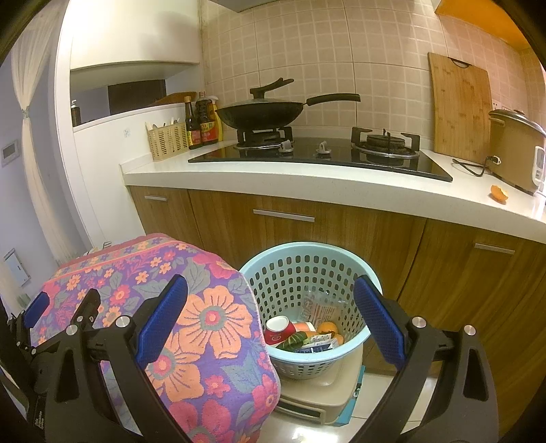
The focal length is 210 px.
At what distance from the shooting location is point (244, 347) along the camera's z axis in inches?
8.60

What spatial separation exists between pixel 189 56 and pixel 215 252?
1.051 metres

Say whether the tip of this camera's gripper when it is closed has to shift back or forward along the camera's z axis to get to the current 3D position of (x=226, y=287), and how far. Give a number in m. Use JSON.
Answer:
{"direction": "forward", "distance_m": 0.166}

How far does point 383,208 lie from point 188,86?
4.115 ft

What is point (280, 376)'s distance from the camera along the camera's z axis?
0.412m

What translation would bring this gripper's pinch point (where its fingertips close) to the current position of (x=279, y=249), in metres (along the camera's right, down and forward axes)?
(0.016, 0.023, 0.323)

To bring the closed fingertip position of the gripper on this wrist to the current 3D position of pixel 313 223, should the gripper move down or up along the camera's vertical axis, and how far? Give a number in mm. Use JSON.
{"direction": "up", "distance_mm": 33}

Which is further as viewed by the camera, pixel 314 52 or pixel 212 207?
pixel 314 52

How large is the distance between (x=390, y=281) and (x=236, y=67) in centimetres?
112.6

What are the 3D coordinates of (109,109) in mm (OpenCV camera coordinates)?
(-913, -630, 789)

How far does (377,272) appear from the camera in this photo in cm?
42.5

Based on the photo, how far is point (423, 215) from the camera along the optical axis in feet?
1.002

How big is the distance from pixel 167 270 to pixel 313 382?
0.422m

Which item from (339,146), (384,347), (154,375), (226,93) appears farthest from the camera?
(226,93)

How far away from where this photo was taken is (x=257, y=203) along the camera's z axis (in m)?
0.480

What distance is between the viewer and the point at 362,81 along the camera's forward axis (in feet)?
2.218

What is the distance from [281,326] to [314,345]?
85 millimetres

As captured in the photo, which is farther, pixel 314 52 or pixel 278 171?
pixel 314 52

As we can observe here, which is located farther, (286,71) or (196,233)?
(286,71)

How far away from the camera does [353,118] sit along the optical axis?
778 millimetres

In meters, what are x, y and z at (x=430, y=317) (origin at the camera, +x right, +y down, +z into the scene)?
(0.428, 0.258, 0.403)

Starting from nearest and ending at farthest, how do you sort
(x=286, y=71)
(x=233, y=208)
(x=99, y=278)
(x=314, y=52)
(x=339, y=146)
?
(x=99, y=278) → (x=233, y=208) → (x=339, y=146) → (x=314, y=52) → (x=286, y=71)

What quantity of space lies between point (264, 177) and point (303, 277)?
251 millimetres

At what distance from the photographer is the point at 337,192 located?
0.365 metres

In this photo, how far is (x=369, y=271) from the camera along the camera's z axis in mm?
365

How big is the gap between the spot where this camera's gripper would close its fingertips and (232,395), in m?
0.152

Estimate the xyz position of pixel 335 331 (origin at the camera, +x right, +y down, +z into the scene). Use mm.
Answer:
(160, 277, 463)
